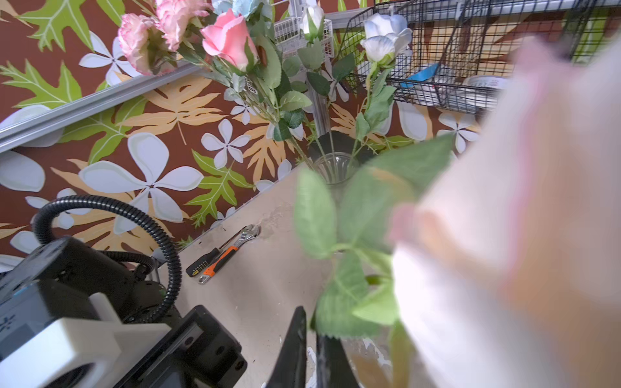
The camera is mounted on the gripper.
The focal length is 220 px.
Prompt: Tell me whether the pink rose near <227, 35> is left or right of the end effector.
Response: Left.

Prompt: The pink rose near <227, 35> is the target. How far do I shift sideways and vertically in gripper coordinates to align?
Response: Left by 0.089 metres, up by 0.125 metres.

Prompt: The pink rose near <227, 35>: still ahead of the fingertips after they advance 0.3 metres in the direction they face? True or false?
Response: False.

